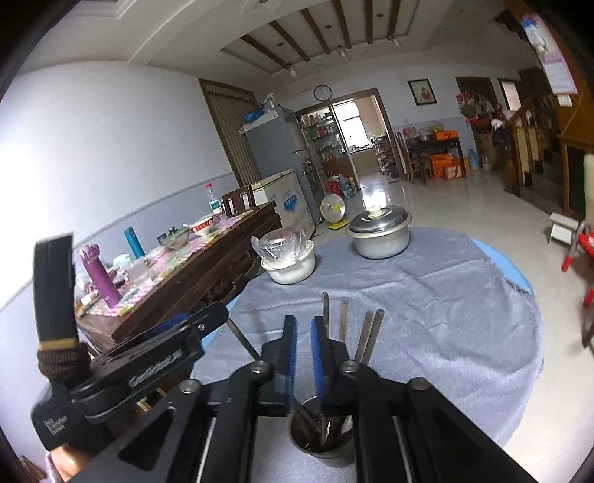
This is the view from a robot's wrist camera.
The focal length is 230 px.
how far away is the surface at (458, 426) from the camera in this shot
Report lengths in inches. Return JSON.
Answer: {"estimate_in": 1.6}
how far away is the surface at (296, 130) from the camera in this shot
Report lengths in inches. Return JSON.
Answer: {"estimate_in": 122.7}
how far away is the surface at (410, 282) from the camera in this shot
Report lengths in inches. Return JSON.
Answer: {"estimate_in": 20.2}
how far away is the surface at (310, 302) from the camera in this shot
Report lengths in inches. Return JSON.
Answer: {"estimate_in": 23.5}
how far away is the surface at (418, 152) from the camera in this shot
Report lengths in inches. Return JSON.
Answer: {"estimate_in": 134.2}
how far away is the surface at (361, 284) from the camera in this shot
Report lengths in inches. Return JSON.
Answer: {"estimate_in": 23.2}
What distance separates the surface at (374, 80) from the camera, in inches? Return JSON.
Answer: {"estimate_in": 129.4}
Let me check the distance from the surface at (458, 426) to the surface at (410, 282). Report lengths in inches. Return JSON.
Answer: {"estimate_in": 20.4}
